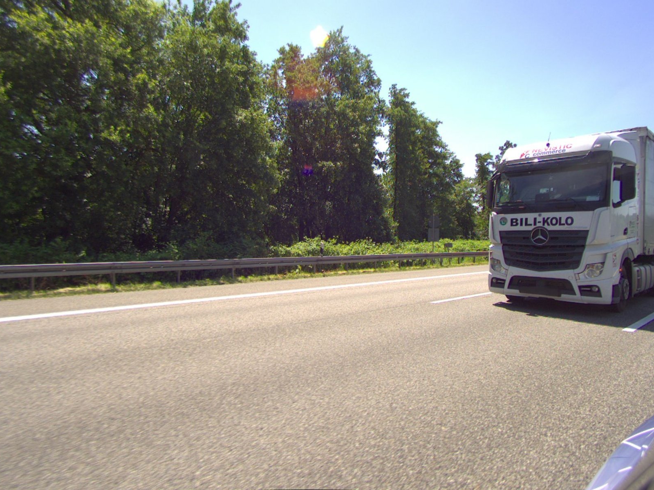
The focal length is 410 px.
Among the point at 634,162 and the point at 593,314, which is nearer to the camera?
the point at 593,314

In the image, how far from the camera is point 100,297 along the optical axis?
9886mm

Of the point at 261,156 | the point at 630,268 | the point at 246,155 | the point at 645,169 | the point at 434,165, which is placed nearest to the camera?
the point at 630,268

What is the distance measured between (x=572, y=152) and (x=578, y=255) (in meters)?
2.10

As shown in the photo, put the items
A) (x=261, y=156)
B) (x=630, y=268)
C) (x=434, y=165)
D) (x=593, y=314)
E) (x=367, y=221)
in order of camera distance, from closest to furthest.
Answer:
1. (x=593, y=314)
2. (x=630, y=268)
3. (x=261, y=156)
4. (x=367, y=221)
5. (x=434, y=165)

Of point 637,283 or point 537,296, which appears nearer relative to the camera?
point 637,283

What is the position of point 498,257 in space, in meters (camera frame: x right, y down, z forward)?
(4.10, 0.30, 9.91)

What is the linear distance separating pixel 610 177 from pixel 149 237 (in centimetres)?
2142

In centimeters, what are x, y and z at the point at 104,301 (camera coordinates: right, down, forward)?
(-515, 126, 917)

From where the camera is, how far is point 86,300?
9.30m

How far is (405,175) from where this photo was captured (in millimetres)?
45662

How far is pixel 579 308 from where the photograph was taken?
29.1ft

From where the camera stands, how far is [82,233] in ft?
56.4

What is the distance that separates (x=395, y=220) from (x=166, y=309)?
124 feet

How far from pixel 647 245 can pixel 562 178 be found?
2385 mm

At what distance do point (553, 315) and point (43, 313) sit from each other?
1018cm

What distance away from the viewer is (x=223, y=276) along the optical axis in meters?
14.0

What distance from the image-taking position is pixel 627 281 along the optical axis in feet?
29.1

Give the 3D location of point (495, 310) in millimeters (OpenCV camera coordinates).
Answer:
(3471, 1295, 8570)

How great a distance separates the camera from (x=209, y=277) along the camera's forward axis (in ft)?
50.4

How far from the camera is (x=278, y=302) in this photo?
9.26 metres

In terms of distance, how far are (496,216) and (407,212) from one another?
36.0m

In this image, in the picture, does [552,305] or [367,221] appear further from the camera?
[367,221]
